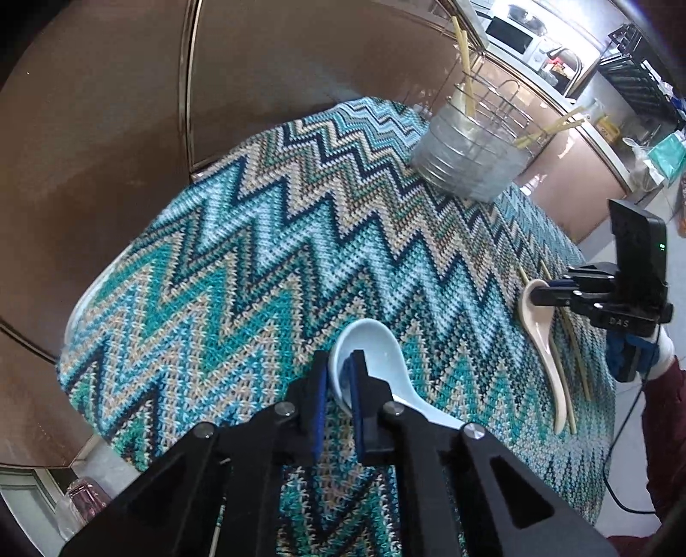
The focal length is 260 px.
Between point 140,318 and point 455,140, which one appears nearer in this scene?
point 140,318

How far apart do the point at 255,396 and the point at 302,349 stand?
0.035 metres

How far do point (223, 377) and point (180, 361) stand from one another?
24mm

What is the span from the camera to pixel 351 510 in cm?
9.7

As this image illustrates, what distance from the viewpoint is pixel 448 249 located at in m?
0.214

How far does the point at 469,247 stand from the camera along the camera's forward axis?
0.227m

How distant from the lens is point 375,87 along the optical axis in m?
0.376

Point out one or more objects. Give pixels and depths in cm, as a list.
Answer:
- zigzag knitted cloth (257, 256): 15.2 cm
- pale blue ceramic spoon (377, 343): 13.9 cm
- pink spoon (543, 334): 19.4 cm
- holder (467, 171): 23.9 cm

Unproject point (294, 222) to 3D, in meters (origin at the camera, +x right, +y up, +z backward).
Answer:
(-0.031, 0.045, -0.174)

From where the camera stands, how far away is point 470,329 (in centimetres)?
17.6

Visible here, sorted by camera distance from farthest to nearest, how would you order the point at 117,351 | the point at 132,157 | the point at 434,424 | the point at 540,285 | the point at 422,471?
the point at 540,285, the point at 132,157, the point at 117,351, the point at 434,424, the point at 422,471

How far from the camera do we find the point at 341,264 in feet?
0.551

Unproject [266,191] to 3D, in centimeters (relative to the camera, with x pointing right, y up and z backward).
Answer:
(-5.4, 7.2, -18.1)

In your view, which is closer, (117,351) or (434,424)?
(434,424)

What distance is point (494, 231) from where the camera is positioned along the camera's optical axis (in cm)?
26.5

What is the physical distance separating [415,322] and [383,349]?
0.121 feet

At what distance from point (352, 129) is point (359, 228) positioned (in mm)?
166

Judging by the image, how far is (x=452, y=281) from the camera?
0.195 metres
